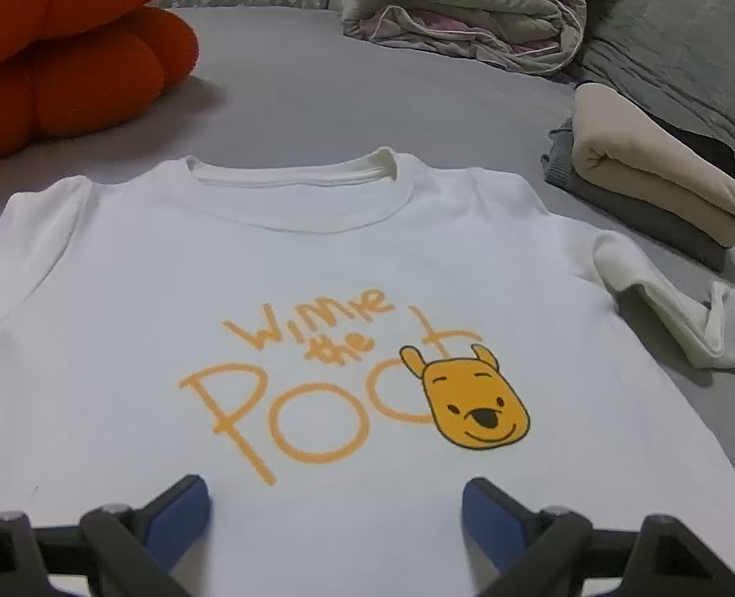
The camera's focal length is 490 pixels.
[request] What's the camera's distance to the orange cushion near (12, 34)?
[reply] Relative to the camera, the orange cushion near (12, 34) sits at a depth of 23.9 cm.
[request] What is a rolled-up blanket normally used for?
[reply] Keeping warm in bed
[request] Is the white sweatshirt near (273, 275) or the surface at (205, 367) the nearer one?
[reply] Of the white sweatshirt near (273, 275) and the surface at (205, 367), the shallower in depth is the surface at (205, 367).
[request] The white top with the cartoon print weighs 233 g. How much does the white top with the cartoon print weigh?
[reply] 233 g
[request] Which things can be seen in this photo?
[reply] White top, folded clothes, rolled-up blanket, plush orange object, gripper fingers
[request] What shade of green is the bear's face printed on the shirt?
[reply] The bear's face is not green; it is orange-yellow.
[request] What's the depth of the grey bed near (273, 99) in this frame?
[reply] From the lens, the grey bed near (273, 99) is about 46.4 cm away.
